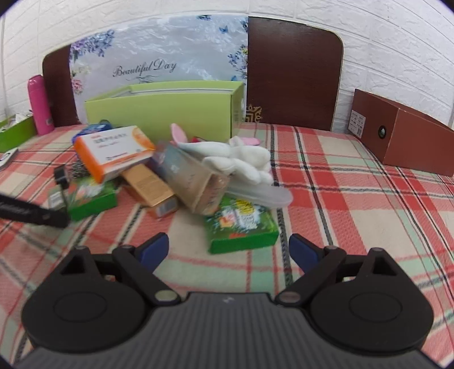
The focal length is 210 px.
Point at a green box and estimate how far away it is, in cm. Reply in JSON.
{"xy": [240, 224], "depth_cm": 18.4}
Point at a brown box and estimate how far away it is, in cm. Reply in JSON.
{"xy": [145, 187], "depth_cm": 21.4}
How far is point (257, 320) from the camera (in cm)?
4.7
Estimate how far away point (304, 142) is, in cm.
36.2
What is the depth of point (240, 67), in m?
0.40
